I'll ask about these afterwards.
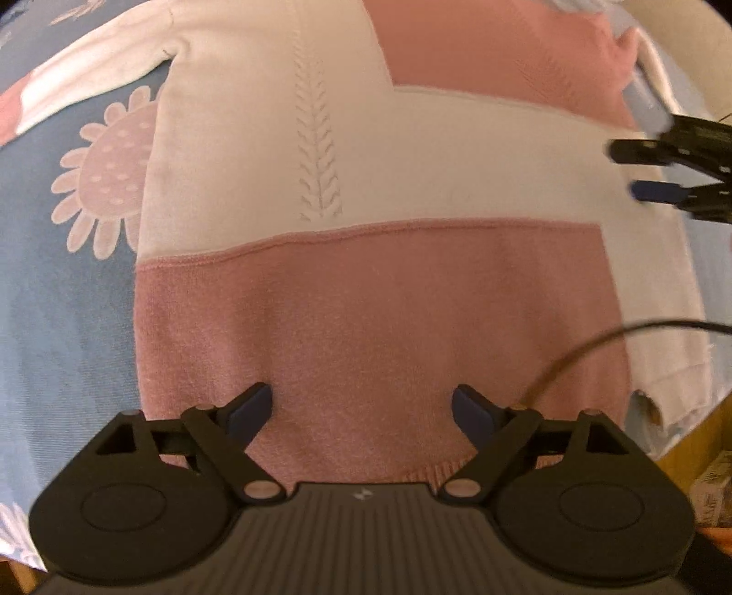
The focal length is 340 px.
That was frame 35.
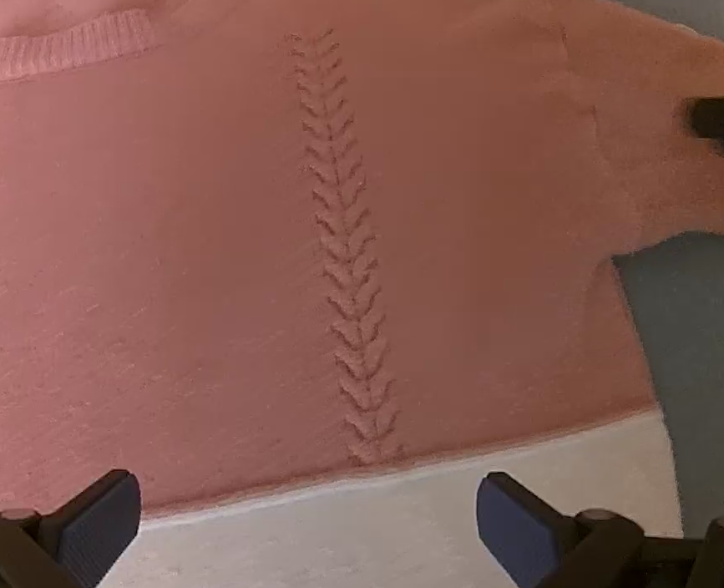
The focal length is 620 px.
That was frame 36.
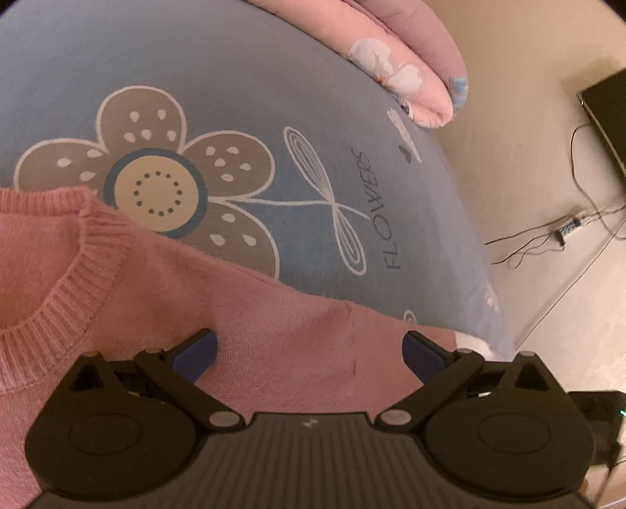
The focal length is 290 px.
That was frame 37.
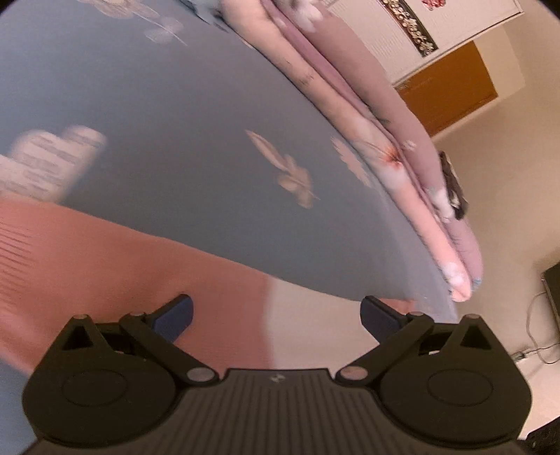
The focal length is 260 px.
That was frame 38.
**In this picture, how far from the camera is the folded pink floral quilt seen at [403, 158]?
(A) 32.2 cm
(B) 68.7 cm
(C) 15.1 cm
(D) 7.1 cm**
(B)

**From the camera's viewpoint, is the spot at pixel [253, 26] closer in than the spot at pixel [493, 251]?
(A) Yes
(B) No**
(A)

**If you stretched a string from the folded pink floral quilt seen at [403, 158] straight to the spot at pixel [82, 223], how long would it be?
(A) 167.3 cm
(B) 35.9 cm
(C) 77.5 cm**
(C)

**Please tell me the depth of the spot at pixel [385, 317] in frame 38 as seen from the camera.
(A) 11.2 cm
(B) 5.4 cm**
(A)

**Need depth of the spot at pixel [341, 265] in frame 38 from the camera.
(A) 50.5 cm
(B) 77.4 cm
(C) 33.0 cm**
(C)

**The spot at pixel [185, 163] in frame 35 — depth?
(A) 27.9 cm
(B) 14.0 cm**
(B)

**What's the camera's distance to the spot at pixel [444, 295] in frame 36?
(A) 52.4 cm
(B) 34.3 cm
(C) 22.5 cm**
(C)

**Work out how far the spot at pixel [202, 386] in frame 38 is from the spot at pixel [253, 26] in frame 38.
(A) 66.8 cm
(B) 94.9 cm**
(A)

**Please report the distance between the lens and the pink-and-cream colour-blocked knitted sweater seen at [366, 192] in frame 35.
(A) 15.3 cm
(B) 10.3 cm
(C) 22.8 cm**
(A)

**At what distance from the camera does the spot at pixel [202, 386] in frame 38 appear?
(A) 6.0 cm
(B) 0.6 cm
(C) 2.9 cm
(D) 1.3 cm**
(A)

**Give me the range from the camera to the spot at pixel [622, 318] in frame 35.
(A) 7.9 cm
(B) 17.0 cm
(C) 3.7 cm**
(B)

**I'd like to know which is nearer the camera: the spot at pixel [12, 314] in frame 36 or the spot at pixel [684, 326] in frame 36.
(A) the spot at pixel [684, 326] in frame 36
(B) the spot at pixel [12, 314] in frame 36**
(B)

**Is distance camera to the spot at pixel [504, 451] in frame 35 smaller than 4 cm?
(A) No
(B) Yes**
(A)

